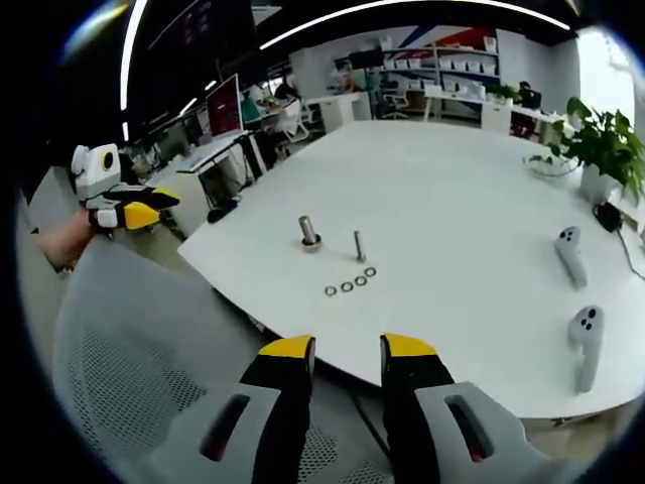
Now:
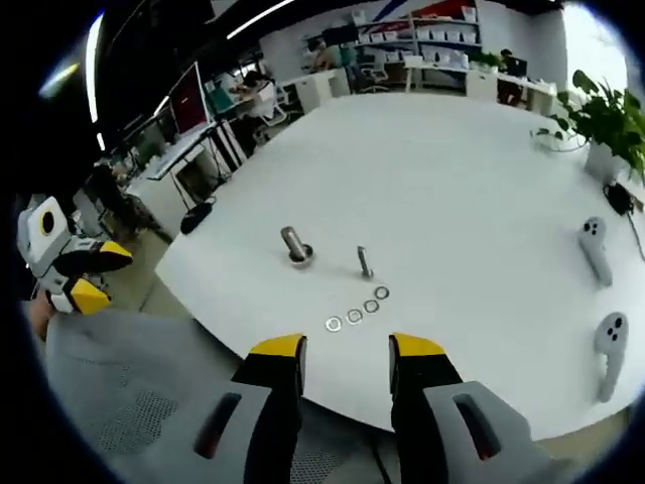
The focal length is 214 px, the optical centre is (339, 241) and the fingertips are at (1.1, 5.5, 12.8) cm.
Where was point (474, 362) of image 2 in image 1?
[451, 343]
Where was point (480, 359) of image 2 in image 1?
[454, 342]
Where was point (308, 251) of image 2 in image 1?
[317, 239]
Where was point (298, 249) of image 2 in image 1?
[310, 235]
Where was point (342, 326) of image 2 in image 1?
[336, 293]
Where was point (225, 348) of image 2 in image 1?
[240, 311]
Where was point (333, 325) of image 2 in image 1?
[329, 292]
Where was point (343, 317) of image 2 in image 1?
[338, 287]
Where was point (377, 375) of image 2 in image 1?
[361, 333]
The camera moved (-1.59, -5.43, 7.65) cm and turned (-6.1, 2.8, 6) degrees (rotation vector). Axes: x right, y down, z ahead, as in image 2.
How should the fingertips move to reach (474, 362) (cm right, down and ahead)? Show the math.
Match in image 1: (451, 343)
Lens distortion: too large to triangulate
Depth ≈ 17.0 cm
Right of the camera ≈ 14.6 cm
Down from the camera ≈ 13.1 cm
Offset = (right, down, depth) - fingertips = (14.6, 13.1, 17.0) - (1.1, 5.5, 12.8) = (13.5, 7.6, 4.2) cm
Between the fingers? no
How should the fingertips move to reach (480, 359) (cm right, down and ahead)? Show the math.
Match in image 1: (454, 342)
Lens distortion: too large to triangulate
Depth ≈ 17.0 cm
Right of the camera ≈ 15.4 cm
Down from the camera ≈ 12.9 cm
Offset = (right, down, depth) - fingertips = (15.4, 12.9, 17.0) - (1.1, 5.5, 12.8) = (14.3, 7.4, 4.2) cm
Between the fingers? no
